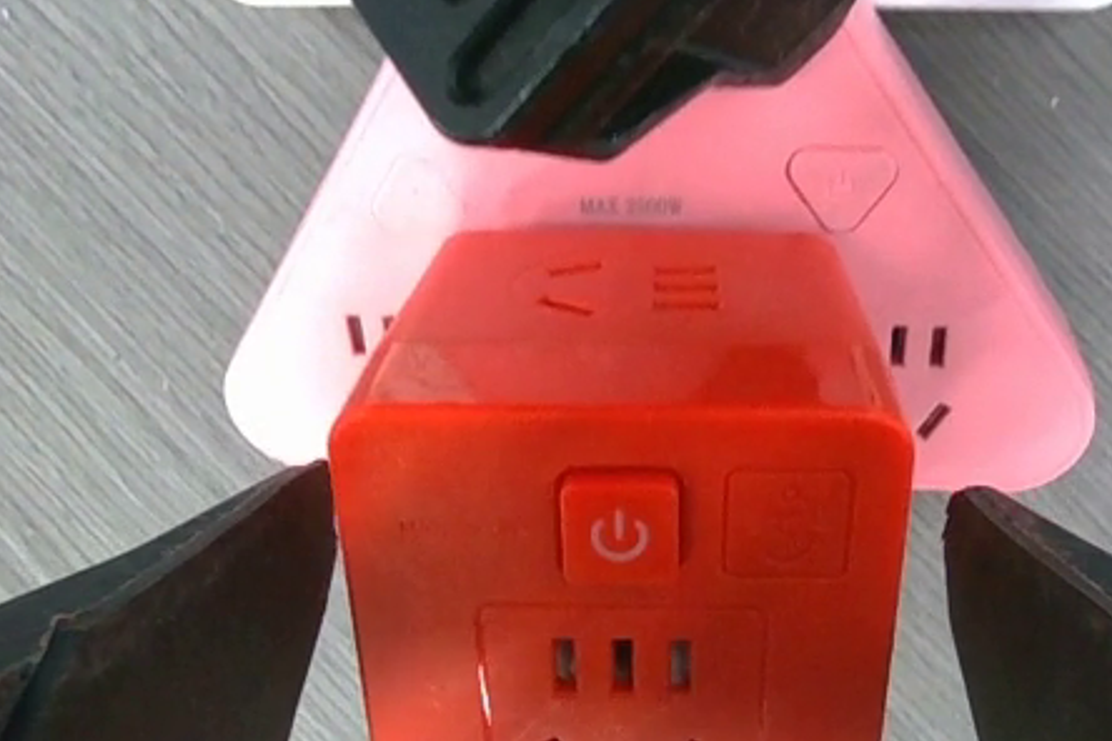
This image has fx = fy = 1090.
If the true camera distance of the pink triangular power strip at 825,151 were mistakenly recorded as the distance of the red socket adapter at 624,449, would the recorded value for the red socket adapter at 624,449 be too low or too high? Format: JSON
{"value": "too high"}
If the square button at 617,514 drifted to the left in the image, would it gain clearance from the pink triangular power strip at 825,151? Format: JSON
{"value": "yes"}
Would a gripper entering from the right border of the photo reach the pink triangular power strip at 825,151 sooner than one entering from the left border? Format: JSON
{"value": "yes"}
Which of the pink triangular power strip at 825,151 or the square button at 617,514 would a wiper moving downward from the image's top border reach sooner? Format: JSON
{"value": "the pink triangular power strip"}
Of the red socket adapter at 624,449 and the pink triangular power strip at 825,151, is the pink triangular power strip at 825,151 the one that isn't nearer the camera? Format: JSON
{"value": "yes"}
